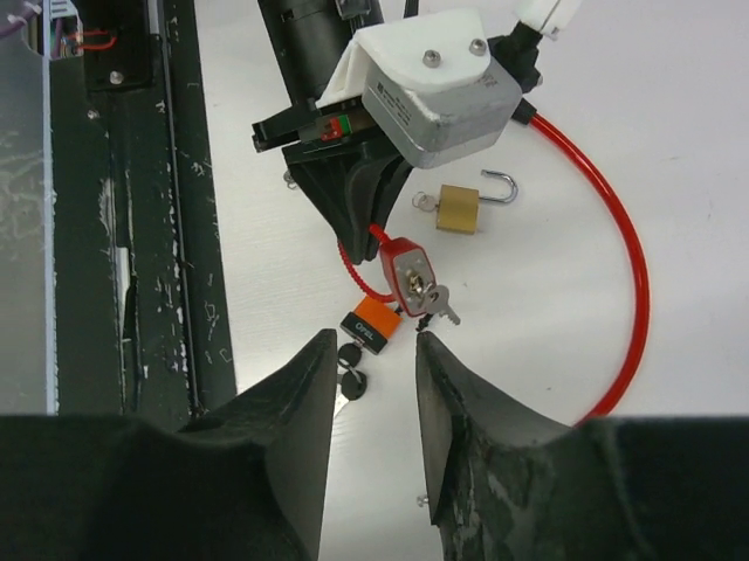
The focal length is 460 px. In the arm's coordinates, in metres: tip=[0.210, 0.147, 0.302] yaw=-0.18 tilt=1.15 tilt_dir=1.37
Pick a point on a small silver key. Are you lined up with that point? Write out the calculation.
Small silver key: at (438, 295)
Going straight down, the gripper lands at: (370, 390)
Gap right in the picture ≈ 0.030 m
Gap up in the picture ≈ 0.032 m
Picture right, in the arm's axes = (cos(yaw), sin(yaw)) = (cos(-0.18), sin(-0.18)) = (0.984, -0.179)
Picture up, in the arm's axes = (-sin(yaw), cos(yaw)) = (0.179, 0.984)
Move = gap right × picture right + gap up × picture up = 0.030 × (0.984, -0.179) + 0.032 × (0.179, 0.984) = (0.035, 0.026) m
New position = tip + move = (0.210, 0.147) + (0.035, 0.026) = (0.245, 0.173) m
Length of the move = √(0.035² + 0.026²) = 0.044 m
Lined up (within 0.02 m)? 0.044 ≥ 0.02, so no
